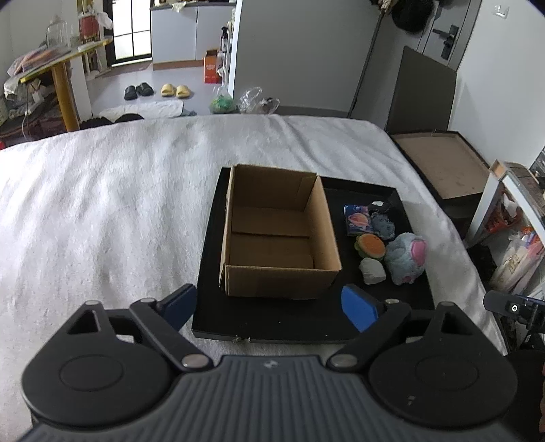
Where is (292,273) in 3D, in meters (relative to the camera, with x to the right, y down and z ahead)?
(0.028, 0.057, 0.298)

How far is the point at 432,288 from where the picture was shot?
1.349 feet

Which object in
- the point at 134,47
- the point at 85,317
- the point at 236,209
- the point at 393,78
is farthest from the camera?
the point at 134,47

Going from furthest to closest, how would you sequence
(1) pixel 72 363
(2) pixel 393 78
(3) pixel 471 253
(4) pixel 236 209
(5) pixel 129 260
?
1. (2) pixel 393 78
2. (3) pixel 471 253
3. (4) pixel 236 209
4. (5) pixel 129 260
5. (1) pixel 72 363

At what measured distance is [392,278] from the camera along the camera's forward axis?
0.410 meters

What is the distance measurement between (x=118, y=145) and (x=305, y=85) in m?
1.353

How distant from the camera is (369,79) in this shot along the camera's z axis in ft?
4.759

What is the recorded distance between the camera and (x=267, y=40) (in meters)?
1.221

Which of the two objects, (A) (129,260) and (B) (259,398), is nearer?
(B) (259,398)

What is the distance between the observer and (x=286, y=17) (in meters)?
1.112

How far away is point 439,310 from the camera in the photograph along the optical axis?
77 mm

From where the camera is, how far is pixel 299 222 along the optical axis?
1.491 feet

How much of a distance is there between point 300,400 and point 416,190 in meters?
0.683

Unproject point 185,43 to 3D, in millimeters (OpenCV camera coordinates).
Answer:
(-854, -1850, 1970)

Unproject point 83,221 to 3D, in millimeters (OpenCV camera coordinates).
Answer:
(-379, -8, 416)

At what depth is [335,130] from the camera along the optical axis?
727mm

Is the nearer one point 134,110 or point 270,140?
point 270,140

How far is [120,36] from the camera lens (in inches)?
76.81

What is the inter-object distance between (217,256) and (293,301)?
13.7 centimetres

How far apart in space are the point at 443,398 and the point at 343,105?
1980 mm

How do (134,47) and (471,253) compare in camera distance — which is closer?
(471,253)

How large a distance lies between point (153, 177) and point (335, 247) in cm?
41.6

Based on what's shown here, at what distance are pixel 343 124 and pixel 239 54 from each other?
96.5cm
